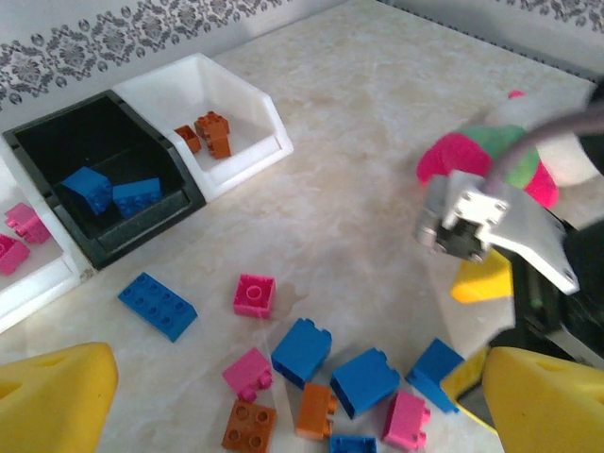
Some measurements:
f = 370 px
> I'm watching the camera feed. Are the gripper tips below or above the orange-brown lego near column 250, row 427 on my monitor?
above
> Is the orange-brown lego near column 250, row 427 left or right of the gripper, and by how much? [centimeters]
left: 3.3 centimeters
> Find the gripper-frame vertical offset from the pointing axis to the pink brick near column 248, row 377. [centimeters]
down: 14.3 centimeters
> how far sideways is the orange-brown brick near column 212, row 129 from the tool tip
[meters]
left: 0.103 meters
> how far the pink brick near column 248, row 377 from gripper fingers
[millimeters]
195 millimeters
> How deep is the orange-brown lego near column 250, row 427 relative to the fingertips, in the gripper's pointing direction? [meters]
0.103 meters
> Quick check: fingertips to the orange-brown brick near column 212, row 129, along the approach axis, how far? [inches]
15.1 inches
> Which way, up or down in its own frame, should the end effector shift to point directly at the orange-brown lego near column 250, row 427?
down
